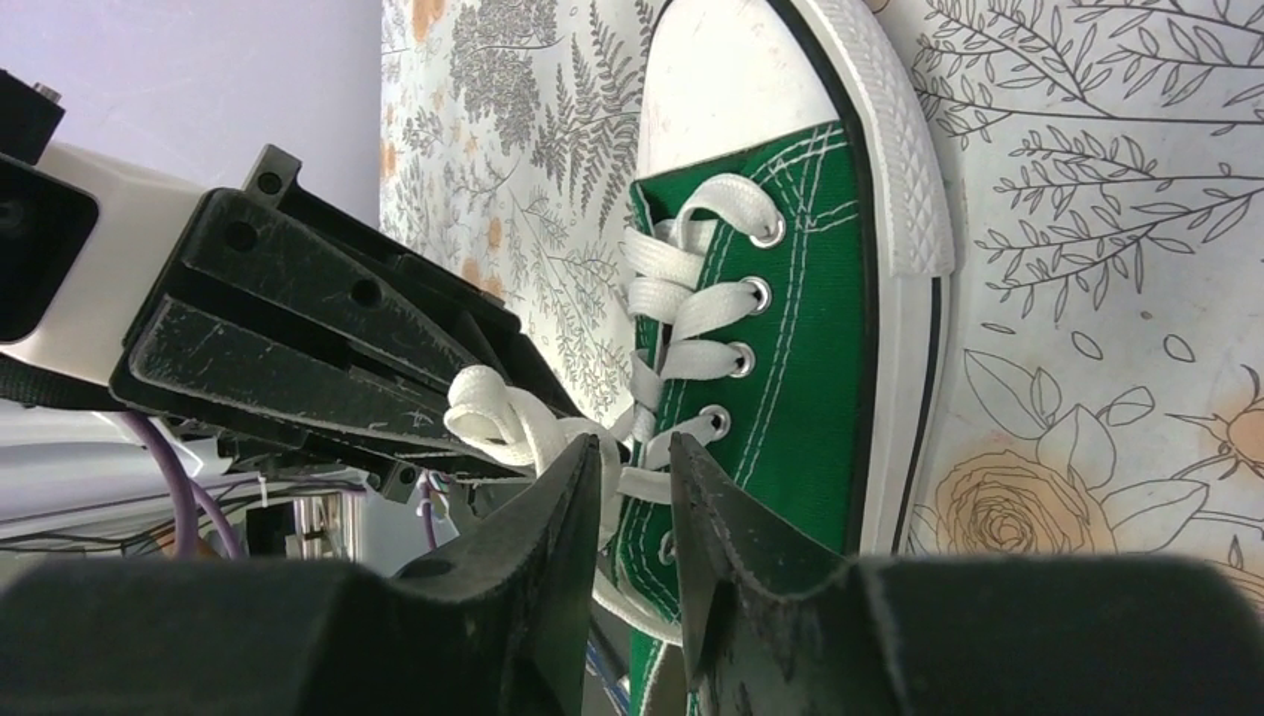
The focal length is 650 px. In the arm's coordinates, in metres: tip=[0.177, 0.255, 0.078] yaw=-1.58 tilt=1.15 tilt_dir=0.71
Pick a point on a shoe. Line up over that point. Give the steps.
Shoe: at (792, 234)
Going straight down, the gripper lands at: (744, 425)
Error right in the picture ~ 0.011 m
Error up in the picture ~ 0.048 m
Picture right, in the arm's axes = (cos(yaw), sin(yaw)) = (cos(-1.58), sin(-1.58)) = (-0.009, -1.000)
Picture up, in the arm's axes = (-sin(yaw), cos(yaw)) = (1.000, -0.009)
Move = error right * picture right + error up * picture up = 0.011 * (-0.009, -1.000) + 0.048 * (1.000, -0.009) = (0.048, -0.011) m
Goal = tip + move = (0.177, 0.255) + (0.048, -0.011) = (0.225, 0.244) m
Distance to move = sqrt(0.048**2 + (-0.011)**2) = 0.049 m
Lined up already (within 0.02 m)? 0.049 >= 0.02, so no
